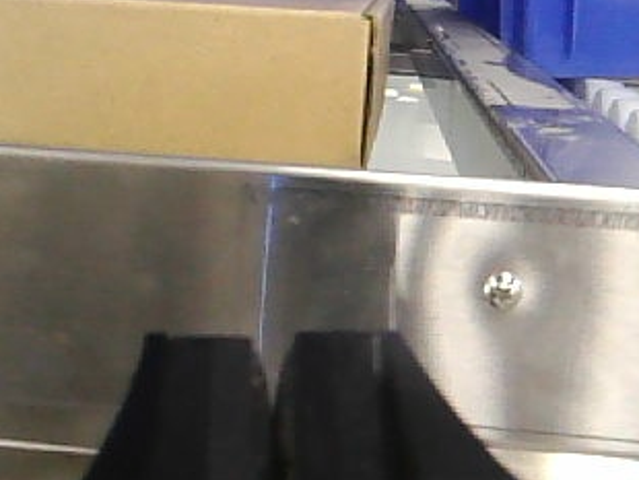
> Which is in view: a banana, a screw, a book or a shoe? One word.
Screw
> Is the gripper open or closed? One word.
Closed
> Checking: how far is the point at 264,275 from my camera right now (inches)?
10.0 inches.
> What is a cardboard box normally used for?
Packing and storing items
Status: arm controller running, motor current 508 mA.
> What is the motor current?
The motor current is 508 mA.
